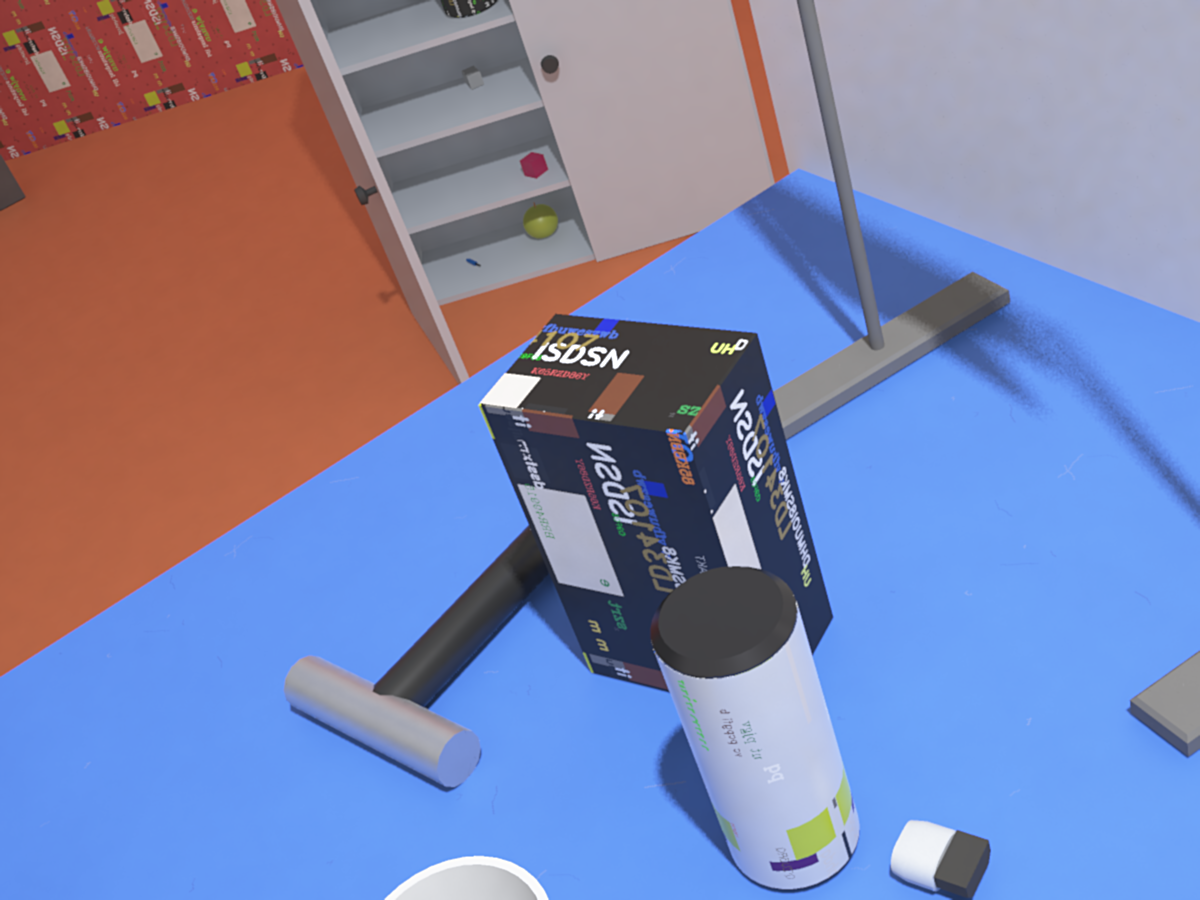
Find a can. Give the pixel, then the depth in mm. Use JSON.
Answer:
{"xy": [758, 724], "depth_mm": 525}

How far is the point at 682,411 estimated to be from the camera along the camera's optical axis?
0.568 metres

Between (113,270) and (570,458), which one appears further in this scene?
(113,270)

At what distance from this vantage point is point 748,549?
0.612 meters

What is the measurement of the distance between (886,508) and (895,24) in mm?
292

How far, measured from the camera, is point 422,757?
67.1cm

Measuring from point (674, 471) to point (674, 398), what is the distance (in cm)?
2.8

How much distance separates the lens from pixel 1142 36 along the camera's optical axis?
27.74 inches

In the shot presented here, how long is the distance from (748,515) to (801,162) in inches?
18.36

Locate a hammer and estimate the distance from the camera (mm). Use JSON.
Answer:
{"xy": [422, 675], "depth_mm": 711}

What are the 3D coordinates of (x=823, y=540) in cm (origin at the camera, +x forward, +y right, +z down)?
(73.5, 11.0, 4.4)

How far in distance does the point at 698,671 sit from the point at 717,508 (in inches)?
3.59

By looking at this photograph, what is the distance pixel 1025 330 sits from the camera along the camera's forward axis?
2.677 ft

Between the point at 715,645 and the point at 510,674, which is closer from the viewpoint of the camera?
the point at 715,645

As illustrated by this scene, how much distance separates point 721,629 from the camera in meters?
0.520

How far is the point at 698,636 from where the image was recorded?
0.521m

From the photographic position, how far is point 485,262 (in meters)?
2.559

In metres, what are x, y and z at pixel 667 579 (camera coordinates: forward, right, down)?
(0.627, 0.028, 0.054)

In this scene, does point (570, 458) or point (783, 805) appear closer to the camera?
point (783, 805)
